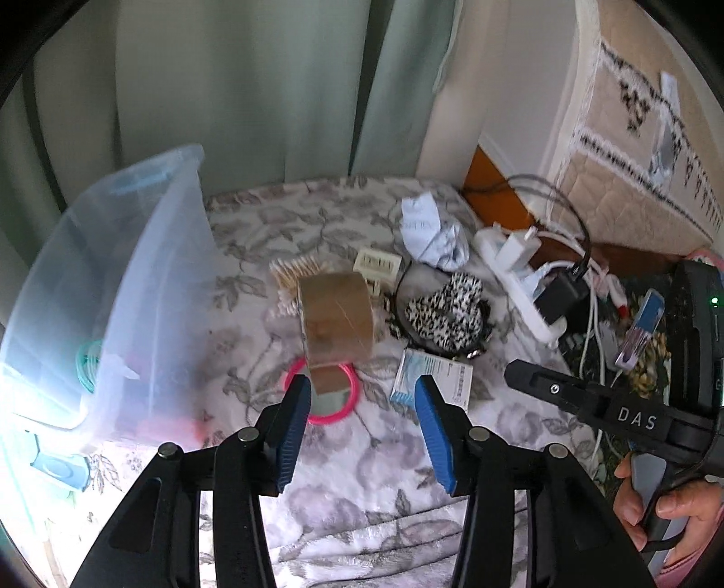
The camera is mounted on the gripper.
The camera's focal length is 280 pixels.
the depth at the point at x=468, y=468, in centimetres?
The distance from the camera to the point at x=468, y=468 is 6.7 centimetres.
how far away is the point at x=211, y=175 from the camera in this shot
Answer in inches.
The range from the camera to the point at x=211, y=175 is 14.5 inches.
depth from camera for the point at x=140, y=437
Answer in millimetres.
The estimated depth of the point at x=140, y=437 from the camera is 125 millimetres.
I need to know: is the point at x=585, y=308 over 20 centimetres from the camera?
Yes.
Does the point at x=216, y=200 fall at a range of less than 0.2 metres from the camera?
No.
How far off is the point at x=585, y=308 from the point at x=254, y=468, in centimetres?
Taking depth into account, the point at x=254, y=468 and the point at x=585, y=308 are 47.8 centimetres apart.
